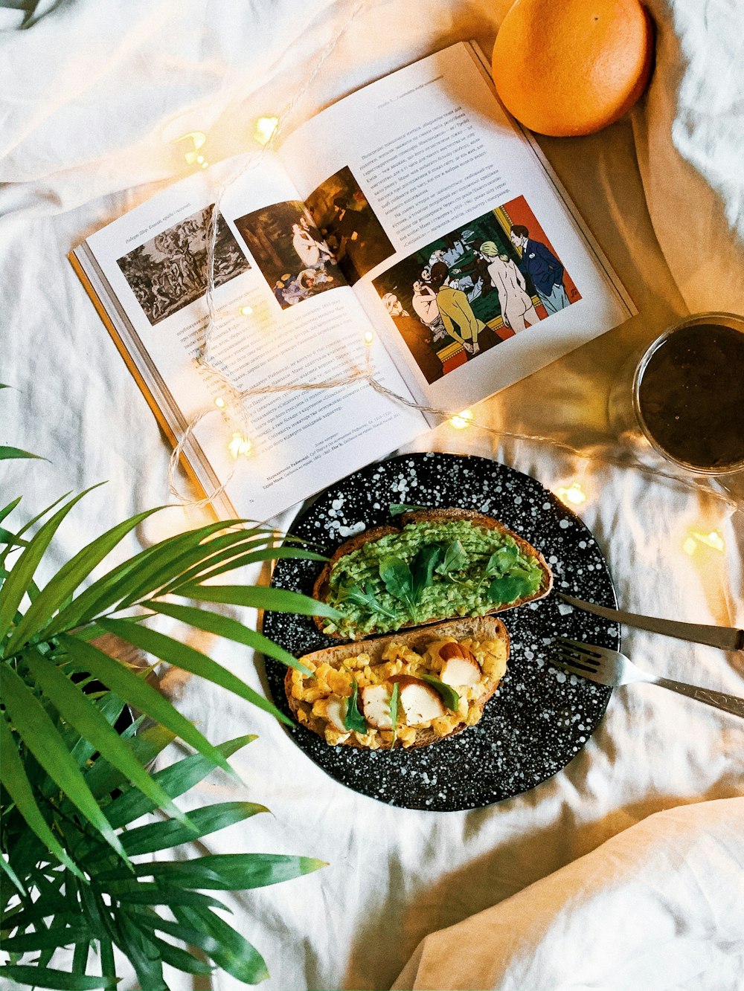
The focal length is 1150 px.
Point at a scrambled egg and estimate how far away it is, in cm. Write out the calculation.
Position in the image: (384, 670)
Opposite edges: (299, 704), (505, 670)
Span in pixels = √((505 − 299)² + (704 − 670)²) = 209 px
Actual span ≈ 13.9 cm
Depth = focal length × actual span / span in pixels = 1150 × 13.9 / 209 = 76.5 cm
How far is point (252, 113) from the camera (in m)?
0.780
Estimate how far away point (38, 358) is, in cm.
76.8
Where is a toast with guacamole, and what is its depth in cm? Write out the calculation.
Position in the image: (428, 574)
Opposite edges: (314, 592), (542, 556)
Span in pixels = √((542 − 314)² + (592 − 556)²) = 231 px
Actual span ≈ 15.4 cm
Depth = focal length × actual span / span in pixels = 1150 × 15.4 / 231 = 76.7 cm
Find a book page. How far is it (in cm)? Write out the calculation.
Position in the image: (451, 230)
Opposite edges: (359, 90), (544, 363)
Span in pixels = √((544 − 359)² + (363 − 90)²) = 330 px
Actual span ≈ 22.3 cm
Depth = focal length × actual span / span in pixels = 1150 × 22.3 / 330 = 77.7 cm
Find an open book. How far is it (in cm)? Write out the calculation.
Position in the image: (353, 282)
Opposite edges: (138, 381), (559, 186)
Span in pixels = √((559 − 138)² + (381 − 186)²) = 464 px
Actual span ≈ 31.2 cm
Depth = focal length × actual span / span in pixels = 1150 × 31.2 / 464 = 77.3 cm
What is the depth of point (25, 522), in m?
0.759
